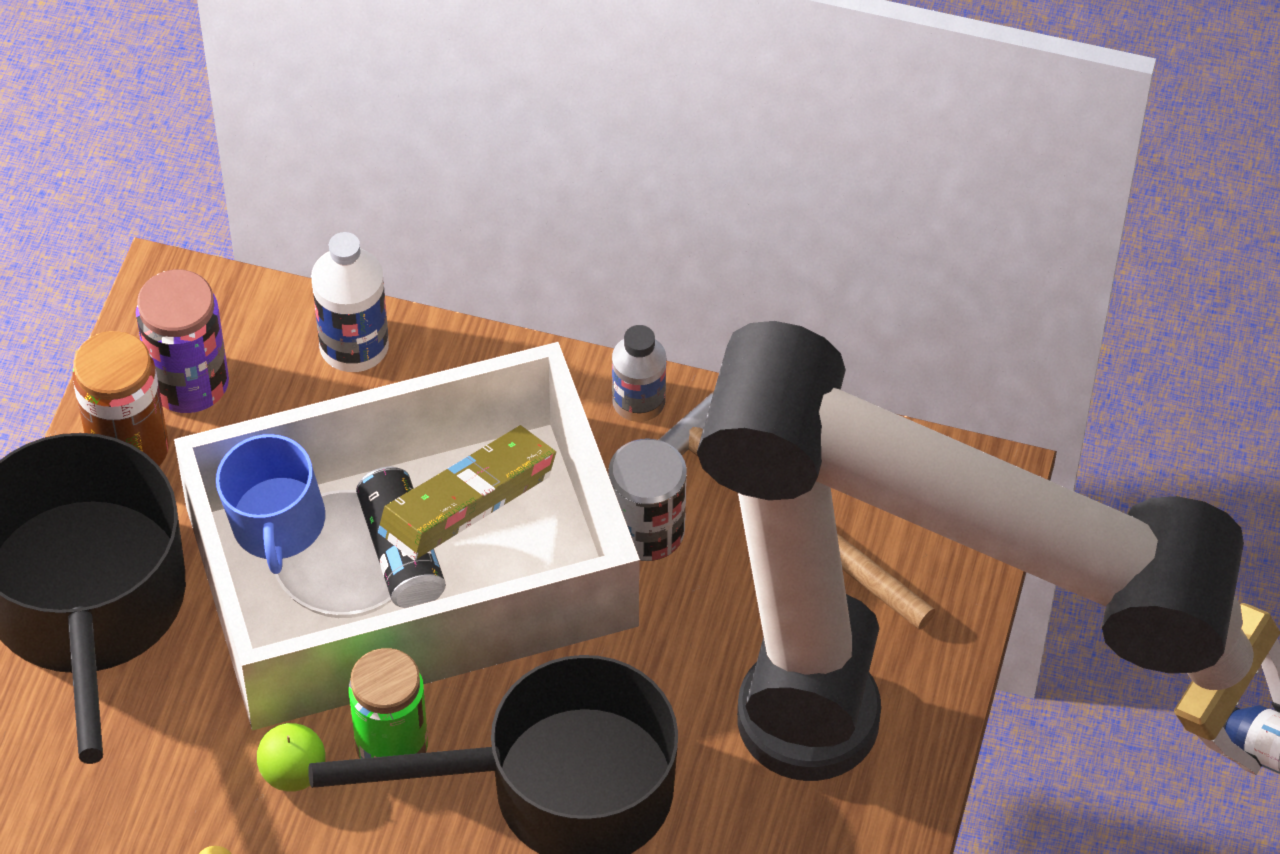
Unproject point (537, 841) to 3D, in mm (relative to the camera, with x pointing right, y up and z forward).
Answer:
(-94, -378, 3350)

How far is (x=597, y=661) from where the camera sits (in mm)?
3381

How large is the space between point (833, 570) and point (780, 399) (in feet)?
0.868

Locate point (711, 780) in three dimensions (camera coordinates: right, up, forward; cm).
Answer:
(6.6, -32.9, 341.4)

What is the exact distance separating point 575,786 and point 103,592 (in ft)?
1.642

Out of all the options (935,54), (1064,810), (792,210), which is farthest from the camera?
(1064,810)

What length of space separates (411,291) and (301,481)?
0.664 m

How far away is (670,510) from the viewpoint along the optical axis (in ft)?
11.425

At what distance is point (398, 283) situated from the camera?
414.8 centimetres

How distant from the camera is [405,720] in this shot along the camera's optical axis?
10.941ft

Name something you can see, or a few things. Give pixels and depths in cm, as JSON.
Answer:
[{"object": "jar", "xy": [183, 339], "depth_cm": 353.8}]

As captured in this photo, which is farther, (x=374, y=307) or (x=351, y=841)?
(x=374, y=307)

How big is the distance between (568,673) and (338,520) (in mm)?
304

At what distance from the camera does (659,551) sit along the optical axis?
3533mm

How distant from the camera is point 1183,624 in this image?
3.012 m

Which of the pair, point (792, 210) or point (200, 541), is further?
point (792, 210)

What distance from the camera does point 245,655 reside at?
334.8cm

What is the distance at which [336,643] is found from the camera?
11.029 ft
